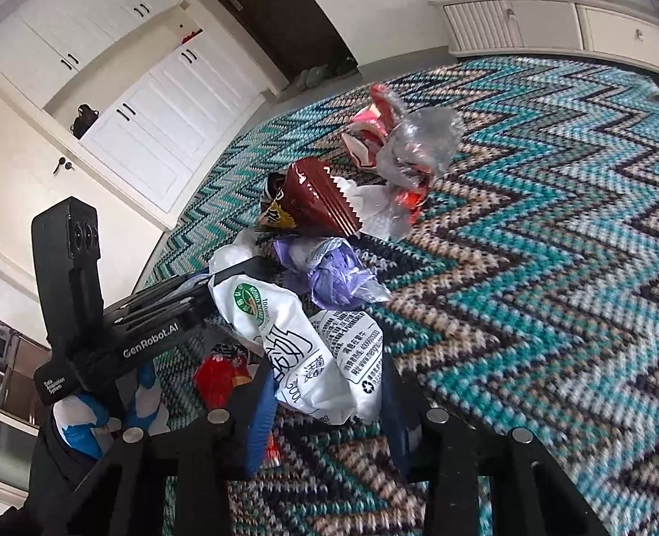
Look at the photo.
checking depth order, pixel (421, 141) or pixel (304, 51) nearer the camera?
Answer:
pixel (421, 141)
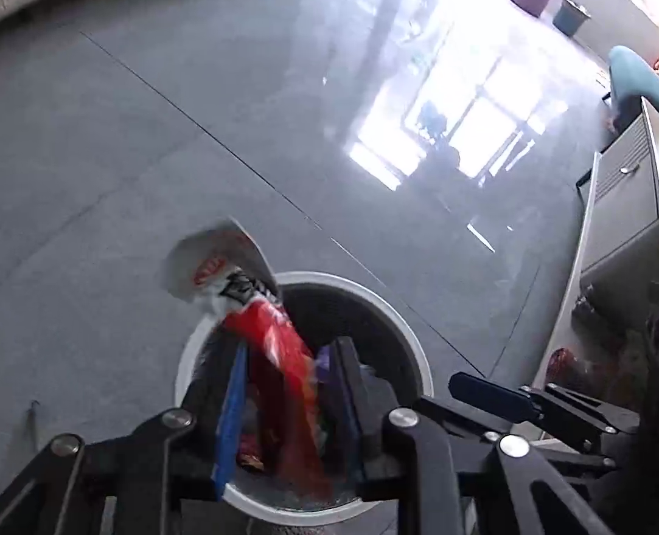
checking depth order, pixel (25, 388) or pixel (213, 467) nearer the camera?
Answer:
pixel (213, 467)
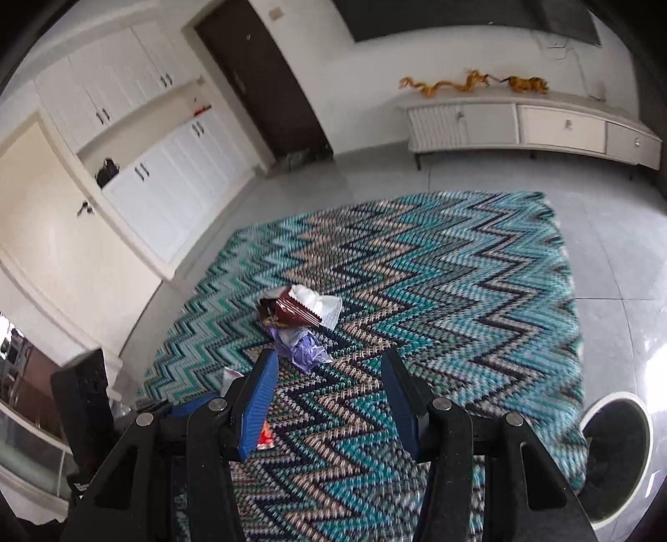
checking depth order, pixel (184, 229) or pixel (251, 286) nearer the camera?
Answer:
pixel (251, 286)
